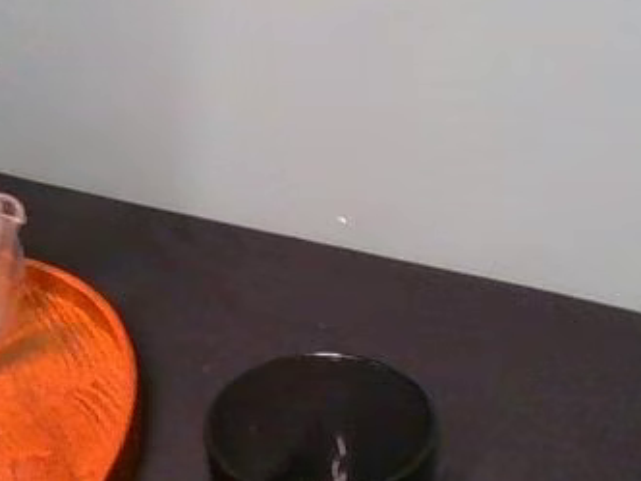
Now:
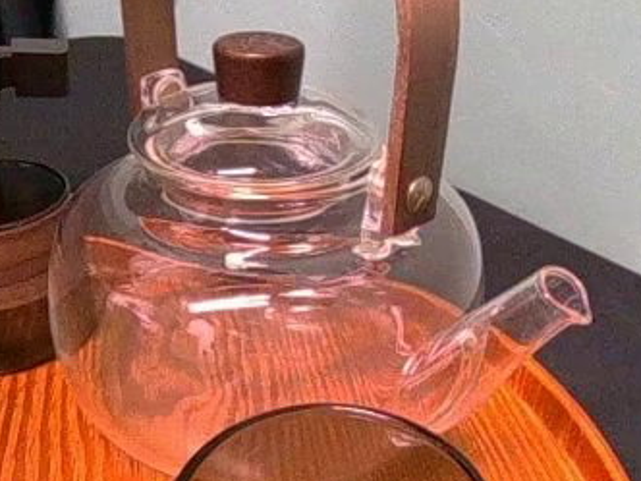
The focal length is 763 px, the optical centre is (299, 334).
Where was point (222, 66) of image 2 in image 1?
out of view
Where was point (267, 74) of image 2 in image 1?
out of view
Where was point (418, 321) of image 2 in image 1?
out of view
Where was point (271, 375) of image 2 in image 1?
out of view
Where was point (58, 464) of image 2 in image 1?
out of view
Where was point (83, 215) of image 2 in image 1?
out of view
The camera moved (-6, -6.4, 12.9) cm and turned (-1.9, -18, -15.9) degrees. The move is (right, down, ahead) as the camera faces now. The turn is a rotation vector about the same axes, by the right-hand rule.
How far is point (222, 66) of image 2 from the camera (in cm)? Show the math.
In image 1: out of view, so can't triangulate
Estimated depth ≈ 22.0 cm
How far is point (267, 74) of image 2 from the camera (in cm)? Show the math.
In image 1: out of view, so can't triangulate
Estimated depth ≈ 21.8 cm
